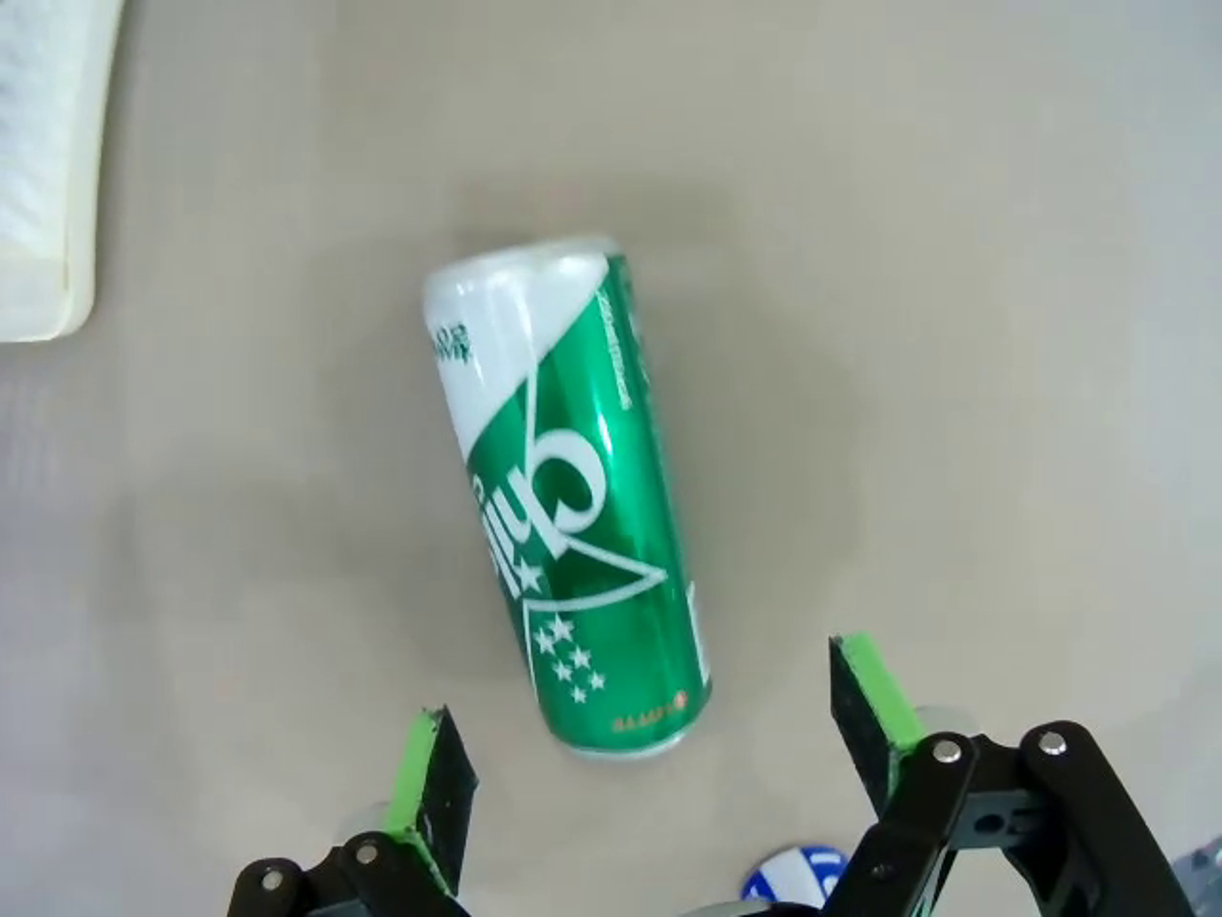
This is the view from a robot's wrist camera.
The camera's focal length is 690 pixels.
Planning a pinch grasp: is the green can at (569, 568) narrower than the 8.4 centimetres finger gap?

Yep

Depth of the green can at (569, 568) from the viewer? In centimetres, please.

In this image, the depth of the green can at (569, 568) is roughly 16.3 centimetres.

